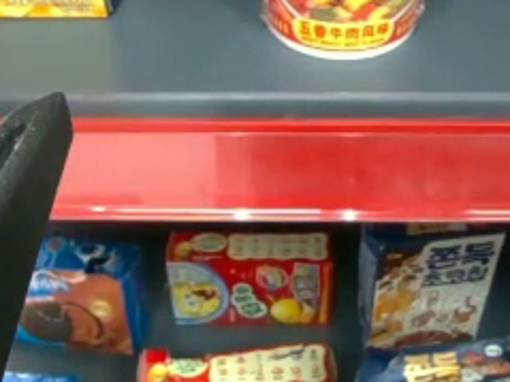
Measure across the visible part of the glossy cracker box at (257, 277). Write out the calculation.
True size ≈ 14.7 cm
Edges: (169, 277), (331, 277)
Size in pixels = 331 - 169 = 162 px
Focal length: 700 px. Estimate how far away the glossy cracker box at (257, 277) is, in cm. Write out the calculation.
Distance = focal length · true size / size in pixels = 700 · 14.7 / 162 = 63.5 cm
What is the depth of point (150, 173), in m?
0.27
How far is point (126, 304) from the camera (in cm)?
61.7
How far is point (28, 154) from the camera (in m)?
0.11
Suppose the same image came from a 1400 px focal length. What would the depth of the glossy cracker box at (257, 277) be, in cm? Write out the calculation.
Distance = focal length · true size / size in pixels = 1400 · 14.7 / 162 = 127.0 cm
